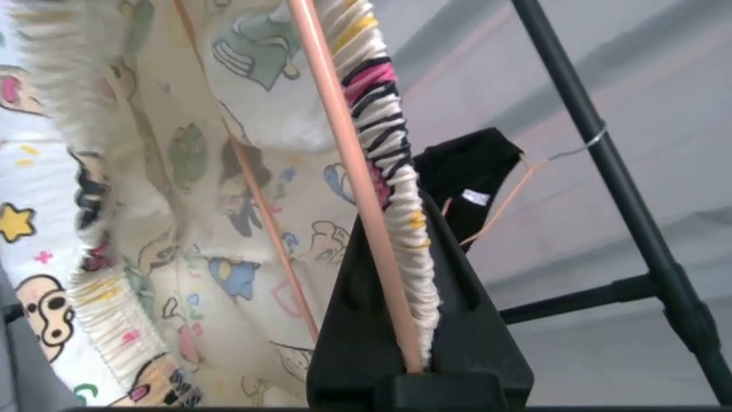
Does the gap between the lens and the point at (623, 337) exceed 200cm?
No.
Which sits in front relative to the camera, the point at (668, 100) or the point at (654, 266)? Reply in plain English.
That's the point at (654, 266).
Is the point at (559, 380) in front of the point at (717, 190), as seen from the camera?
No.
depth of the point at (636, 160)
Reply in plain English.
Roughly 92.0cm from the viewpoint.
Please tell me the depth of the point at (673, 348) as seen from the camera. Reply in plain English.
It's about 89.2cm away.
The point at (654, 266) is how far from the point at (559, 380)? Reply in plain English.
Close to 78.6cm.
